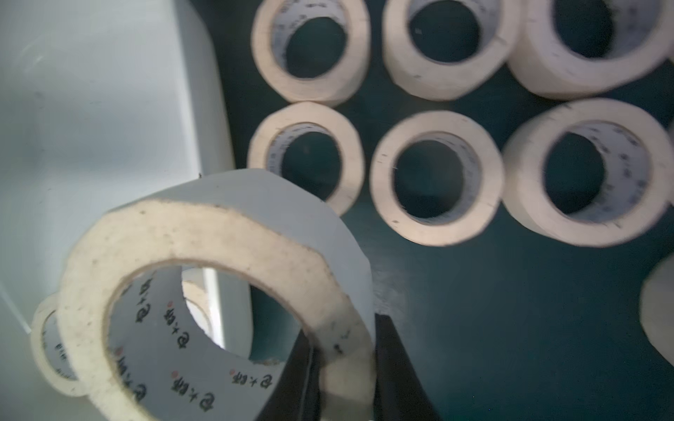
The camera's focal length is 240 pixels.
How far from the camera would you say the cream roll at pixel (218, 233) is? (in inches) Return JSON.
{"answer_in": 2.6}

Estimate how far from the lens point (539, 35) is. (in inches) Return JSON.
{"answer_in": 7.8}

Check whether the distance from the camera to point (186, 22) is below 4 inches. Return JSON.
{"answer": false}

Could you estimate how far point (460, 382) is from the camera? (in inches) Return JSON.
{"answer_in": 9.9}

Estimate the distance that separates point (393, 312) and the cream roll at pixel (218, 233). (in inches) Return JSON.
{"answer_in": 9.4}

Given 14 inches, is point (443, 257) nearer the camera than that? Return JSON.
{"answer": true}

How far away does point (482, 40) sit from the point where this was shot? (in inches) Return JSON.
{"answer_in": 9.2}

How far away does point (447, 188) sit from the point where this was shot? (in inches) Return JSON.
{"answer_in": 9.7}

